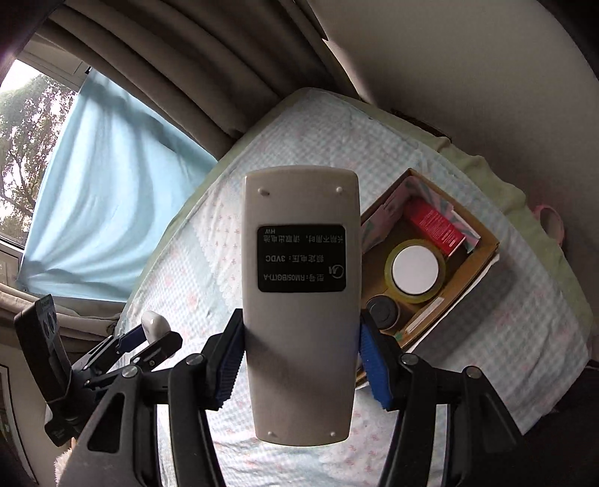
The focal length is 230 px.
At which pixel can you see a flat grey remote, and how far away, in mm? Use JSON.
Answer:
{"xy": [300, 300], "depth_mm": 100}

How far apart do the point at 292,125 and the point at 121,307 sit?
138.4 cm

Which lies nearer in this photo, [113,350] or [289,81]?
[113,350]

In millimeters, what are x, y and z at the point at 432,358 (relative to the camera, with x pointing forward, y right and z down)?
(291, 209, 159)

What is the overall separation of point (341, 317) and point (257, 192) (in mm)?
68

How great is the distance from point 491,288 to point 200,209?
2.490 ft

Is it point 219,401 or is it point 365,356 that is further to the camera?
point 365,356

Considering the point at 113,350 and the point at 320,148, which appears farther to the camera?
the point at 320,148

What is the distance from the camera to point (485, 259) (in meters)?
0.21

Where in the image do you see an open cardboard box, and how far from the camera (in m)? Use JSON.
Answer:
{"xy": [470, 279], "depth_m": 0.217}

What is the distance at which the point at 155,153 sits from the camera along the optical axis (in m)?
0.74

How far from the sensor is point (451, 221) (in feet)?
0.94

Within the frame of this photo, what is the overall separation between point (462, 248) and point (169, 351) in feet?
1.33

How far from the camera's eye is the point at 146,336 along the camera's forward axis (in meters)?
0.18

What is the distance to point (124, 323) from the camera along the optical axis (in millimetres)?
825

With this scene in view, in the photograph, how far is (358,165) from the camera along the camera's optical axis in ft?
1.45

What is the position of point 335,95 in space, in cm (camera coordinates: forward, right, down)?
(52.1, 9.9, -44.9)

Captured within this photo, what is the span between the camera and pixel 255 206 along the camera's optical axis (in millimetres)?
101

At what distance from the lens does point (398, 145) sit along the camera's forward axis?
0.40m
